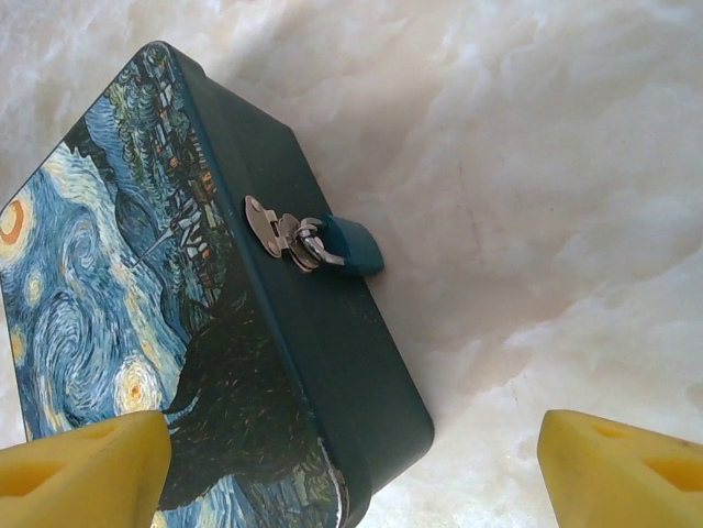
What depth would a depth sensor at the camera report for the point at (144, 406) (metres)? Roughly is fine. Digits only.
0.14

I'd like the distance from the camera to the small teal padlock near (354, 248). (Unit: metres) Roughly is fine. Digits only.
0.17

So how far is the small teal padlock near (354, 248) from the silver hasp near (276, 230) (metres)? Roughly is fine. Digits only.
0.04

I want to know how far the silver hasp near (276, 230) is from the camera. (Unit: metres) Roughly is fine. Digits only.
0.13

What's the as-the-crow-flies distance from the point at (163, 340) to the point at (495, 97) (metres)? Roughly is fine. Digits only.
0.15

